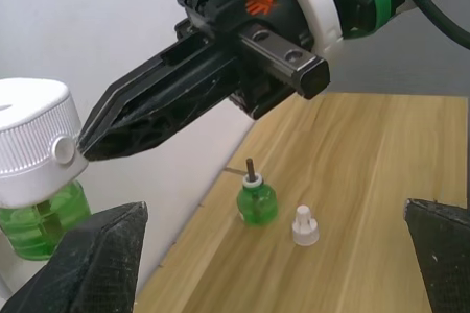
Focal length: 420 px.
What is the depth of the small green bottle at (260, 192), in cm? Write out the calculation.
True size: about 4.0 cm
Opposite edges: (239, 192), (275, 192)
Size in pixels = 275 - 239 = 36 px
Depth = focal length * true size / size in pixels = 420 * 4.0 / 36 = 46.7 cm
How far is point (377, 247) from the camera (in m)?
0.410
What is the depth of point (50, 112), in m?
0.182
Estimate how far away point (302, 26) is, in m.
0.179
